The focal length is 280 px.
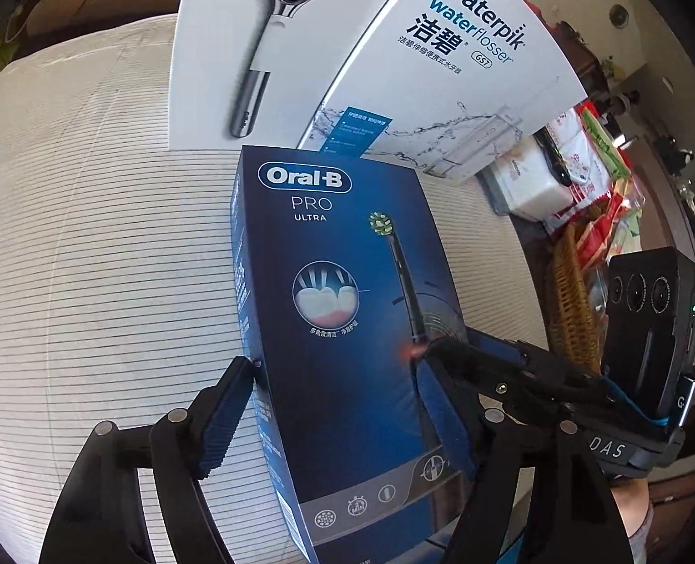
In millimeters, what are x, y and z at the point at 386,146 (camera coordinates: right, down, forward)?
(33, -112, 211)

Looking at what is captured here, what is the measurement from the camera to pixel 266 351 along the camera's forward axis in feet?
0.33

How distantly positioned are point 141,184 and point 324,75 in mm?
134

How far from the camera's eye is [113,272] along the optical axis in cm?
11.7

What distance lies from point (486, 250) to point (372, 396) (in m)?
0.25

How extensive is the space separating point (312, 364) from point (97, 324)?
0.12 meters

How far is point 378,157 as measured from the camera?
226 millimetres

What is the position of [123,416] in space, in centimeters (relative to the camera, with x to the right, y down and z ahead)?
(-11.6, 7.1, 9.8)

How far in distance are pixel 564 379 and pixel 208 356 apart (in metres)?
0.19

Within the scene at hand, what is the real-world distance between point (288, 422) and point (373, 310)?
0.195 ft

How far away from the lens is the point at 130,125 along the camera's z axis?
0.14 metres

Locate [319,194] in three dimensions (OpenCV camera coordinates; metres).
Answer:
(-0.014, -0.042, 0.130)

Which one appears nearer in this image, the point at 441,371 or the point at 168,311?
the point at 441,371

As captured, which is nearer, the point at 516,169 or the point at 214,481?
the point at 214,481

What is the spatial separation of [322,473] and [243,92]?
198 mm

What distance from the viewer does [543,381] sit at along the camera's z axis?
0.10 m

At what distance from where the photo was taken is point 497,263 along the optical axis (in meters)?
0.29

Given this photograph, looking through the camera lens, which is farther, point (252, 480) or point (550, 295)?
point (550, 295)

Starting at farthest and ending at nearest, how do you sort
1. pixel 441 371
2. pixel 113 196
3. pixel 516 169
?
pixel 516 169 → pixel 113 196 → pixel 441 371

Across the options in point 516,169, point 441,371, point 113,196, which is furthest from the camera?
point 516,169

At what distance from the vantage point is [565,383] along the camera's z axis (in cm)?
10.4

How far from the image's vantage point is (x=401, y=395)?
115mm

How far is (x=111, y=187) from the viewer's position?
12.6cm
